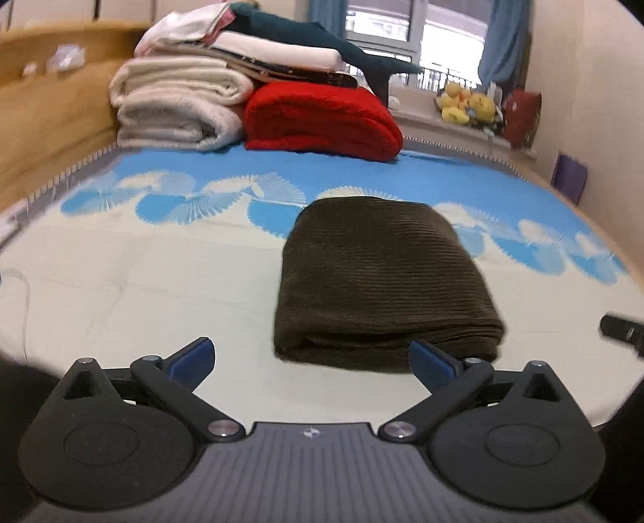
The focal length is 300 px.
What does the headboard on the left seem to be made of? Light-coloured wood
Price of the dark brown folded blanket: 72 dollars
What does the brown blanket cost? The brown blanket costs 72 dollars.
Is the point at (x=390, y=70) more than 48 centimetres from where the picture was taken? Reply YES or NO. YES
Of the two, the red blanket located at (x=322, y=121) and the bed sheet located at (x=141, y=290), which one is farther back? The red blanket
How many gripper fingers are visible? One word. Two
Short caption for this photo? Gripper facing folded blanket on bed
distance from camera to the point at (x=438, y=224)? ~47.7 centimetres
